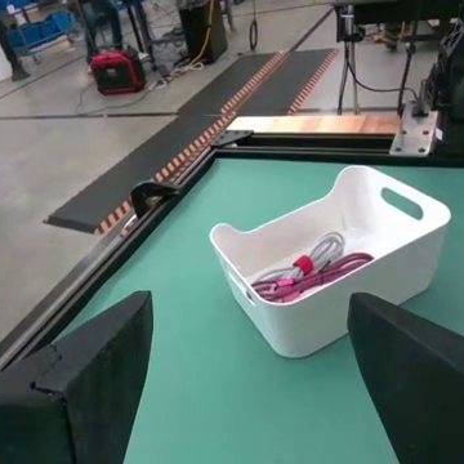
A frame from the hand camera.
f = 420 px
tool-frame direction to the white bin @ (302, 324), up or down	Down.
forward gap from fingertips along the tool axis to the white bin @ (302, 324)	0.217m.
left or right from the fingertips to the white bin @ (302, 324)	Right.
